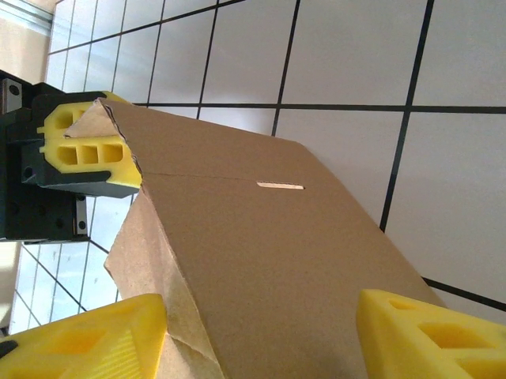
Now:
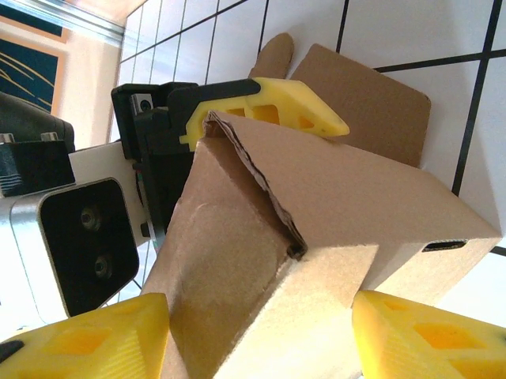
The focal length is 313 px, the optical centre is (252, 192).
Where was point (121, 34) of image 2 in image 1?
[49, 21]
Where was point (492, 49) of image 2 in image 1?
[413, 104]
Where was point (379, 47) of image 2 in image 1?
[321, 85]
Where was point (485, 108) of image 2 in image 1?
[407, 154]
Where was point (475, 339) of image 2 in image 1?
on the gripper
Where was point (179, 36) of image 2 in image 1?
[119, 37]
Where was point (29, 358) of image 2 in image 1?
on the gripper
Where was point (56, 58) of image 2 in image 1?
out of view
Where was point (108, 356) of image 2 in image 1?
on the gripper
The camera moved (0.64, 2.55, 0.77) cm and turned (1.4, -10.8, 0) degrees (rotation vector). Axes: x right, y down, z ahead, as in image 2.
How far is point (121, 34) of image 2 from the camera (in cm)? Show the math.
Same point in image 1: (49, 21)
Lens distortion: small
Corrected for the turn = (49, 21) rotated by (-1.4, 10.8, 0) degrees = (126, 46)
Disparity in y = 46 - 34 = 12 px
Pixels from centre = 46 - 192 = -146 px
Depth = (focal length × move down - pixels from centre × move ahead) / disparity = (313 × 2.55 - (-146) × 0.77) / 12 = (798.15 - (-112.42)) / 12 = 910.57 / 12 = 75.9 cm
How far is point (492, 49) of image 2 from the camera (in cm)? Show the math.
Same point in image 1: (413, 104)
Lens distortion: small
Corrected for the turn = (413, 104) rotated by (-1.4, 10.8, 0) degrees = (495, 102)
Disparity in y = 102 - 49 = 53 px
Pixels from centre = 102 - 192 = -90 px
Depth = (focal length × move down - pixels from centre × move ahead) / disparity = (313 × 2.55 - (-90) × 0.77) / 53 = (798.15 - (-69.3)) / 53 = 867.45 / 53 = 16.4 cm
